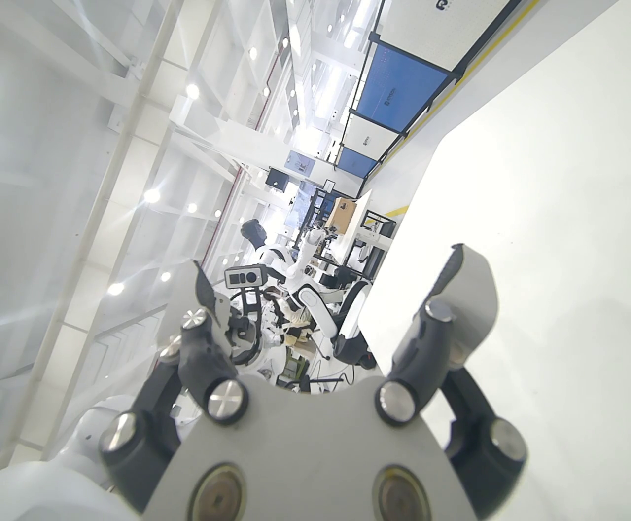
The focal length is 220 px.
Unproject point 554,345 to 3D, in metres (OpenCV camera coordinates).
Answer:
(0.189, 0.086, 0.187)

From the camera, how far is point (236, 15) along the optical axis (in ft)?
10.98

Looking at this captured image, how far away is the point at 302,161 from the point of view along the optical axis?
13.816ft

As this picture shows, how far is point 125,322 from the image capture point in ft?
12.16

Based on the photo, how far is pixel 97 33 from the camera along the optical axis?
2.26 m

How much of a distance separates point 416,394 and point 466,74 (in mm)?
3292

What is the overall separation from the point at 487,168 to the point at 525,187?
4.19 inches

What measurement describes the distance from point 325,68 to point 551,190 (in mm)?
6506

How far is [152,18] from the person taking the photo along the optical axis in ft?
8.82

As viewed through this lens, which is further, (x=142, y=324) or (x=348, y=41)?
(x=348, y=41)

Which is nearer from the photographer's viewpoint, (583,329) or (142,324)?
(583,329)

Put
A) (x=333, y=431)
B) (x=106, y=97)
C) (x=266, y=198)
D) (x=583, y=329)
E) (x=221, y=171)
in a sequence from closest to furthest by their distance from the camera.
1. (x=333, y=431)
2. (x=583, y=329)
3. (x=106, y=97)
4. (x=221, y=171)
5. (x=266, y=198)

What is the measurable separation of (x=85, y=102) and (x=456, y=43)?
13.078ft

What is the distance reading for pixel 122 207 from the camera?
2824mm

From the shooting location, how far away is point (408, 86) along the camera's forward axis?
9.335 ft

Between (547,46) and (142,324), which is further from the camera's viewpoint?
(142,324)

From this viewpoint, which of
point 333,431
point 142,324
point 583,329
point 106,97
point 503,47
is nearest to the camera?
point 333,431

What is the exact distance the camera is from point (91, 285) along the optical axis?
285.3 cm

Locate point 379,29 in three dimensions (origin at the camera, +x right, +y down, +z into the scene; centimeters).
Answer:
(51.3, -231.2, 236.6)

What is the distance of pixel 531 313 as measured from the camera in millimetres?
215

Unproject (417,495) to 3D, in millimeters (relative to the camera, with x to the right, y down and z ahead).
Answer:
(19, 54, 47)

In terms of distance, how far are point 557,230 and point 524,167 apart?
0.12 meters

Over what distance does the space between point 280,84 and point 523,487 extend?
627.8 centimetres
